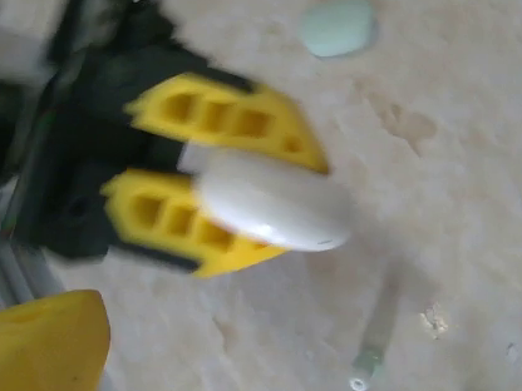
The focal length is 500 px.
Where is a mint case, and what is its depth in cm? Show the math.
Location: (338, 28)
Opposite edges: (301, 33), (375, 22)
Size in the image = sqrt((375 - 301)^2 + (33 - 22)^2) = 75 px
Actual size ≈ 5.8 cm
Depth = focal length * actual size / size in the image = 500 * 5.8 / 75 = 38.7 cm
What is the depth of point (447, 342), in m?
0.298
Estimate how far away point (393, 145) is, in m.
0.355
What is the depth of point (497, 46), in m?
0.365
